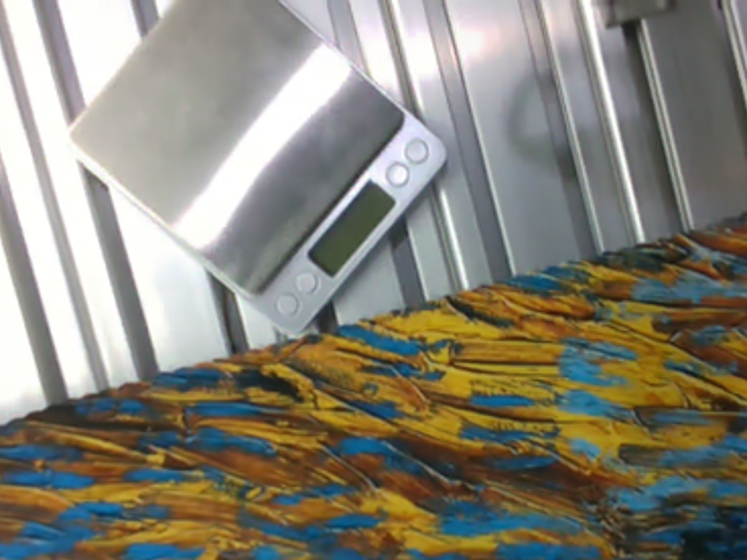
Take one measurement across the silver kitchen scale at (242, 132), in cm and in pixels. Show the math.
Actual size ≈ 12.3 cm
Edges: (140, 47), (374, 246)
Size in the image = √((374 - 140)² + (246 - 47)²) = 307 px
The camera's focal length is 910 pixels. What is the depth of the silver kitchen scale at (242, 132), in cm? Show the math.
Distance from the camera = focal length × actual size / size in the image = 910 × 12.3 / 307 = 36.5 cm
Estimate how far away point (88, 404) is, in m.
0.386
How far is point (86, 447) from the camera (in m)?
0.391
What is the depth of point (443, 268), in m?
0.395
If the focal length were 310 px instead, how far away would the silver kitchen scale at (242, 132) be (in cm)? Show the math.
Distance from the camera = focal length × actual size / size in the image = 310 × 12.3 / 307 = 12.4 cm
